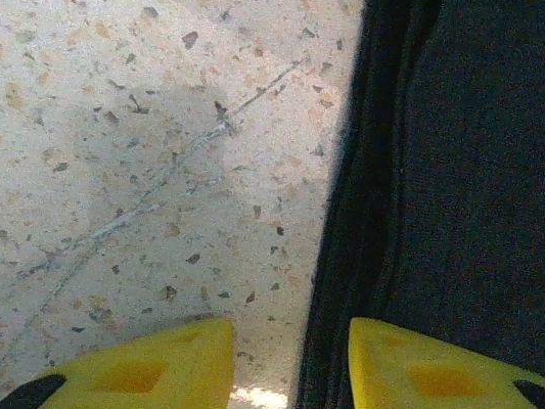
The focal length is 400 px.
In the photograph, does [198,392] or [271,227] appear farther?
[271,227]

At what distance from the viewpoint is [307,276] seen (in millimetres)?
96

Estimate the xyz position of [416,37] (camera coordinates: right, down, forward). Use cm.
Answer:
(3.4, -4.0, 9.1)

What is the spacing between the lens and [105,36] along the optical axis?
7.6cm

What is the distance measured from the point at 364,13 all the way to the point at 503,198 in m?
0.062

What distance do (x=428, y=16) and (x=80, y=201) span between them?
88mm

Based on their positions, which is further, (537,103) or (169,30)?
(537,103)

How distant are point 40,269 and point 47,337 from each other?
14mm

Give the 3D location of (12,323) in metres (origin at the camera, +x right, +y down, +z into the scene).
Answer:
(-0.051, 0.023, 0.080)

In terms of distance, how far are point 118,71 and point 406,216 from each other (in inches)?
2.87

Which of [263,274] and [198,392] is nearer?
[198,392]

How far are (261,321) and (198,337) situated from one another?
0.020 m

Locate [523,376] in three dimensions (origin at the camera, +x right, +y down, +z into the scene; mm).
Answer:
(41, 28, 64)

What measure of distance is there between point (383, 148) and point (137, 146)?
0.182ft

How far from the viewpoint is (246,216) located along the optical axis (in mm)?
89

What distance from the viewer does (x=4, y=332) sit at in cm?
8.0

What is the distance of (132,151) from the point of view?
81 mm

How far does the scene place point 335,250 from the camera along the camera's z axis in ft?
0.312

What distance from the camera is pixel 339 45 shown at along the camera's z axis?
89 mm

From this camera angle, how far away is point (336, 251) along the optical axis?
0.095m

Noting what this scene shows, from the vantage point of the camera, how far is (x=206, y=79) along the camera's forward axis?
0.269ft
